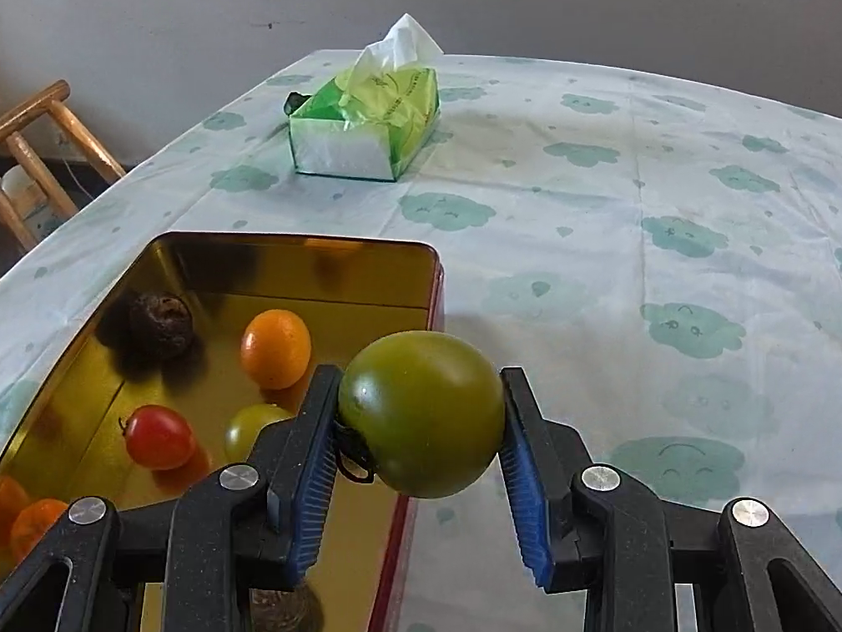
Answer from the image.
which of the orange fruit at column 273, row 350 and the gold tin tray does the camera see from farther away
The gold tin tray
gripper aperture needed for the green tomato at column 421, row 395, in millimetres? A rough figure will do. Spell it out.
Thirty-one millimetres
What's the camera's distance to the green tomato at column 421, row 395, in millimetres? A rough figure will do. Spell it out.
Ninety-six millimetres
